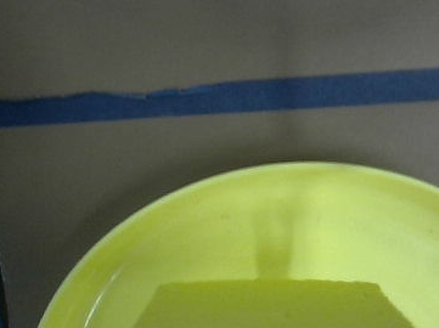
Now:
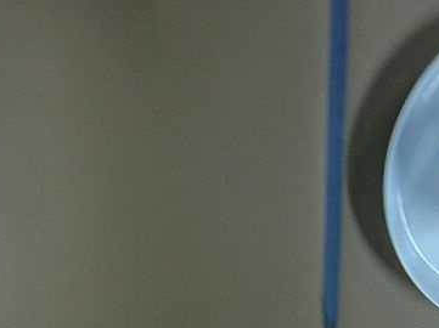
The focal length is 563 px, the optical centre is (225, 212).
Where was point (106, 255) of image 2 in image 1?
out of view
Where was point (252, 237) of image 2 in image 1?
out of view
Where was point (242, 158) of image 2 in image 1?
out of view
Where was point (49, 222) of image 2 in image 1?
out of view
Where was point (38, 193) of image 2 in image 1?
out of view
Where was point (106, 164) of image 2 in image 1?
out of view
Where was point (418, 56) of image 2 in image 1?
out of view
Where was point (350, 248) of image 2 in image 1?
out of view
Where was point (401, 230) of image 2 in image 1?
out of view
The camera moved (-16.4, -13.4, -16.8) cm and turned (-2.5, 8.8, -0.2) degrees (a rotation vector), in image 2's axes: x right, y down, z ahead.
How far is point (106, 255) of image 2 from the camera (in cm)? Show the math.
Same point in image 1: out of view, so can't triangulate
Depth ≈ 31.7 cm
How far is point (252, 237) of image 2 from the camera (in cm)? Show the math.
Same point in image 1: out of view, so can't triangulate
Depth ≈ 32.2 cm
